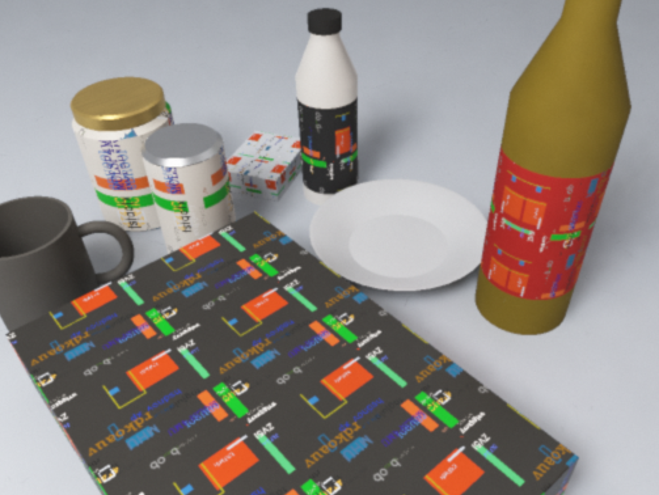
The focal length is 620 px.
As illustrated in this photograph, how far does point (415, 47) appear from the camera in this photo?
37.22 inches

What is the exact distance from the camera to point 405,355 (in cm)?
40.4

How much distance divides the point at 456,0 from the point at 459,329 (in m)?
0.785

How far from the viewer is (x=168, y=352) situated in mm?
413

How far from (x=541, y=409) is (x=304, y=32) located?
2.474ft

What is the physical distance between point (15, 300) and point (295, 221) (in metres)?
0.261

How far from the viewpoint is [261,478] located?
340mm

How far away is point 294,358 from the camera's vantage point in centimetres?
40.6

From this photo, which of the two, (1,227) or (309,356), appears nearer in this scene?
(309,356)

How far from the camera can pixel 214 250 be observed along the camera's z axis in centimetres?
49.4

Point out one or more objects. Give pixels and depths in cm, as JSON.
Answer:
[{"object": "bottle", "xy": [326, 109], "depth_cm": 57.0}, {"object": "box", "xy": [286, 424], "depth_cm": 36.6}, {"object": "mug", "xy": [43, 267], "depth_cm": 46.4}, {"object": "jar", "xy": [117, 146], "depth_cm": 54.8}]

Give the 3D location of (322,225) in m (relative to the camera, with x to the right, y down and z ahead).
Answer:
(-0.006, -0.020, 0.586)

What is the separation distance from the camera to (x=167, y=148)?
49.9 cm

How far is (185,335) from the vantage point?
42.4 cm

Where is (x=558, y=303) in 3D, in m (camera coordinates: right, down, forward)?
(0.178, 0.043, 0.478)

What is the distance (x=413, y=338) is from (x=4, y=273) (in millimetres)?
299
